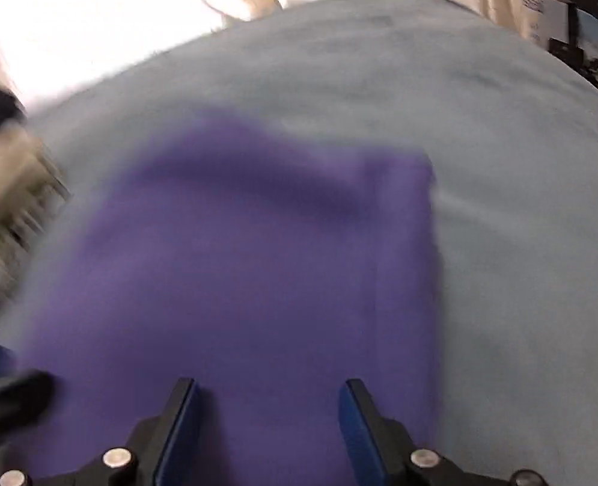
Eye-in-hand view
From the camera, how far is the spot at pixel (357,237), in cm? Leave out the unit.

16.2

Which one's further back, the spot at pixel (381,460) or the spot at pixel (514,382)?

spot at pixel (514,382)

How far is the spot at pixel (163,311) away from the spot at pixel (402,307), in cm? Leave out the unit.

9.4

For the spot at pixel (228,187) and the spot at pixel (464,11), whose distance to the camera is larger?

spot at pixel (464,11)

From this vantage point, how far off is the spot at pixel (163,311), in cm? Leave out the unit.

13.3

